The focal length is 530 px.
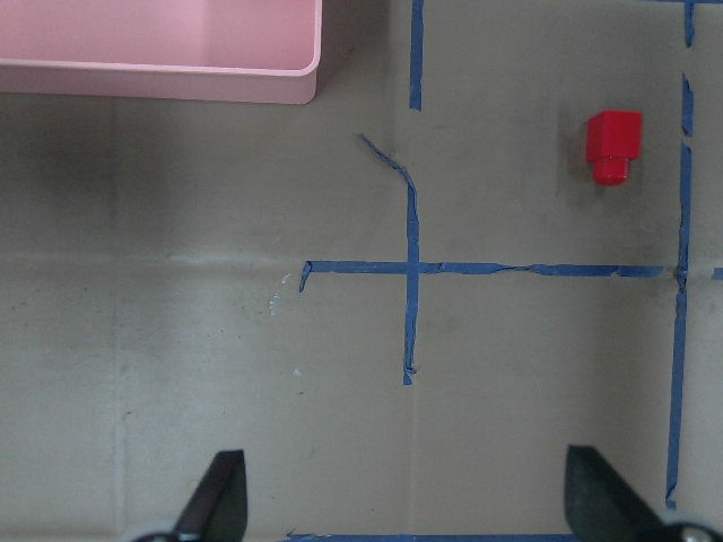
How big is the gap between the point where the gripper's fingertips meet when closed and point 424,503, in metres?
0.339

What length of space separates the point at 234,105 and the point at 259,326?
0.188 m

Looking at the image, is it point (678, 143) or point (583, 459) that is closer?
point (583, 459)

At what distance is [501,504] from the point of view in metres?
0.466

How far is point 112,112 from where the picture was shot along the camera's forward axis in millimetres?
438

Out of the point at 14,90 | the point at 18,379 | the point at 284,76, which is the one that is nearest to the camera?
the point at 284,76

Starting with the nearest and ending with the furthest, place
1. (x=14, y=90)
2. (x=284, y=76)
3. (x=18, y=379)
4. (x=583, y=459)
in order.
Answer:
(x=583, y=459) < (x=284, y=76) < (x=14, y=90) < (x=18, y=379)

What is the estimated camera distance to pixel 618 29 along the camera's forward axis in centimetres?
45.0

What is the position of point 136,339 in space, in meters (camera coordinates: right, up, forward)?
(-0.194, -0.058, 0.448)

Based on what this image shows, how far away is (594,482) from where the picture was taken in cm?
12.6

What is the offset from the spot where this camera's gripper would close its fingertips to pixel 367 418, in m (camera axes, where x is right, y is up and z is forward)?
(-0.008, -0.071, 0.298)

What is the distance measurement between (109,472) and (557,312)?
16.25 inches

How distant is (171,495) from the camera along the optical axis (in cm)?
45.5

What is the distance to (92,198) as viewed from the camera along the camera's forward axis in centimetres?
44.1

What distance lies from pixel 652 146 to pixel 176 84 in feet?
1.297

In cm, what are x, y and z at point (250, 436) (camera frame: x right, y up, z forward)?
(-9.8, -14.3, 45.5)

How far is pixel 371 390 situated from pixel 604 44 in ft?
1.181

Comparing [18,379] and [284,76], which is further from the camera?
[18,379]

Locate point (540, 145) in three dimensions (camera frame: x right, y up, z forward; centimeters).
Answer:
(15.2, 10.9, 45.2)

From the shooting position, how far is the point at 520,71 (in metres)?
0.449

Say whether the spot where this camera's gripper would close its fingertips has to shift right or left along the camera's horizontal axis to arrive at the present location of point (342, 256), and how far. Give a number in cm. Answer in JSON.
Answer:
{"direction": "left", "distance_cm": 3.0}

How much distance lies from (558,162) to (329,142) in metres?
0.198

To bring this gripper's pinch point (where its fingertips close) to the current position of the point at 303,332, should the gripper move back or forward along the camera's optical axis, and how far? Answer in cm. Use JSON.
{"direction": "forward", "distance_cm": 29.2}

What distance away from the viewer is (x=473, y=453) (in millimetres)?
462

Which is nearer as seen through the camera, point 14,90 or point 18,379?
point 14,90

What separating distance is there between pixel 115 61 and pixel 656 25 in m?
0.461

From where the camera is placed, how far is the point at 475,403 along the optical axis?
461 mm
